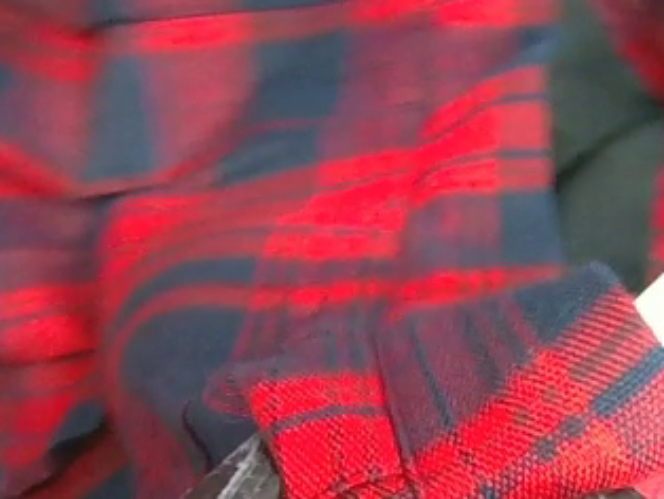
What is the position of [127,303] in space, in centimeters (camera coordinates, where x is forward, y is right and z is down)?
(27.5, -6.4, 1.8)

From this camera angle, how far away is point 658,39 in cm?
35.2

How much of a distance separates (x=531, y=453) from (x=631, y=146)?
0.260m

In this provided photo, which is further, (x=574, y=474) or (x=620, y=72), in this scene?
(x=620, y=72)

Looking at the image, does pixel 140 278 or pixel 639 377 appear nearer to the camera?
pixel 639 377

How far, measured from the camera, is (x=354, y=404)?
0.130 meters

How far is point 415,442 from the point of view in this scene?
0.400 ft

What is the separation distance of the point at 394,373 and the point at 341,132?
17.3 cm

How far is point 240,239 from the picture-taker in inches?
10.77

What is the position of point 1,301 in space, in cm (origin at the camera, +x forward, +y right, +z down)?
(30.5, -11.4, 1.9)

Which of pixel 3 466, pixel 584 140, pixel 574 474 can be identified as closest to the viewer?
pixel 574 474

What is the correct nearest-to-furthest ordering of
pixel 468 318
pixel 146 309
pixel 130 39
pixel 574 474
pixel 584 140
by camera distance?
pixel 574 474
pixel 468 318
pixel 146 309
pixel 130 39
pixel 584 140

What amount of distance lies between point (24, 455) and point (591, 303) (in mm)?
225

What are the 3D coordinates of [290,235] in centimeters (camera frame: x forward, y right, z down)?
(27.2, -1.3, -0.4)

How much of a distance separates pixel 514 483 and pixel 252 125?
0.213 m

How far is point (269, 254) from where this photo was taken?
267 millimetres

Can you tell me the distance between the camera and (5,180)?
319mm

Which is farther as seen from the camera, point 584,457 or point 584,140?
point 584,140

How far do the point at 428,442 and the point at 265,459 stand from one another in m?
0.025

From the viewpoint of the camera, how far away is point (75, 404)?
0.290 m

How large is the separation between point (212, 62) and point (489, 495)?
0.755 ft

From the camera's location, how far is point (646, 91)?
35.4 cm

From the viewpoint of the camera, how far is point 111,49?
0.315 metres
